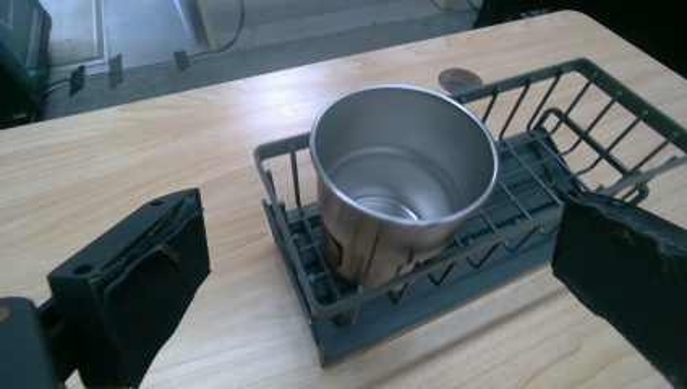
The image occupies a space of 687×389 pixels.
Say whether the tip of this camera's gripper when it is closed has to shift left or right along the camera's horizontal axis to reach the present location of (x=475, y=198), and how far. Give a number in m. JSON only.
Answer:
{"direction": "right", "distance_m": 0.048}

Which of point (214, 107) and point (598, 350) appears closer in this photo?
point (598, 350)

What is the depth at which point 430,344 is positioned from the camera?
0.730 ft

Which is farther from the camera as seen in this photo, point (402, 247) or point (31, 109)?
point (31, 109)

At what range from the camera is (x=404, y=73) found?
38.7 cm

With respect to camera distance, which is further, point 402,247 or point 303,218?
point 303,218

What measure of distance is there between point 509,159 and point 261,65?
1346 mm

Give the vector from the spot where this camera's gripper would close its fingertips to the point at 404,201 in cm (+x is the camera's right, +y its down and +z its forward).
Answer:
(2.5, -0.2, 9.0)

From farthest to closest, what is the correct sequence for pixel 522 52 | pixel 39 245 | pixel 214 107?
1. pixel 522 52
2. pixel 214 107
3. pixel 39 245

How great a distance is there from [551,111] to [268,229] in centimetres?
23.7

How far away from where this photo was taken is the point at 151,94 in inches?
51.72

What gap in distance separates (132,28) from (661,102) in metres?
1.863

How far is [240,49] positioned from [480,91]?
148.7 cm

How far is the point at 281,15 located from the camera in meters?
1.650

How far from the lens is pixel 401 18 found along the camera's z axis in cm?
169.3

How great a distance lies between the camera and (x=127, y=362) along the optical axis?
6.1 cm

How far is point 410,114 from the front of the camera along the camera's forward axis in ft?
0.577

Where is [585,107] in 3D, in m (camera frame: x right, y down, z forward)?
(0.256, -0.090, 0.365)

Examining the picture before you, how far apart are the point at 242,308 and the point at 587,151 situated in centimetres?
33.4

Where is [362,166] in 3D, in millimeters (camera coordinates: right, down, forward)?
(11, -16, 197)

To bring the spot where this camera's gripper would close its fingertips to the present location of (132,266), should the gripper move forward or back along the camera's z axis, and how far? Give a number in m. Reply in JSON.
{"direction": "back", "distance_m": 0.051}

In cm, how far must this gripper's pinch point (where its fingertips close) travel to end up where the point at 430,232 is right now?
2.7

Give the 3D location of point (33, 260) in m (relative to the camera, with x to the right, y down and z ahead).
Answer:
(-0.217, 0.047, 0.245)

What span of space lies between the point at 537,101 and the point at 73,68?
167.1 centimetres

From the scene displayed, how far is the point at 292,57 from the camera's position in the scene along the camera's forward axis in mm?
1472

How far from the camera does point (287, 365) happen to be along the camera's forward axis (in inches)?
8.36

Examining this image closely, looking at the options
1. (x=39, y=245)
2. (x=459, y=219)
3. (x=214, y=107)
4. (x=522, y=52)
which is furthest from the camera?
(x=522, y=52)
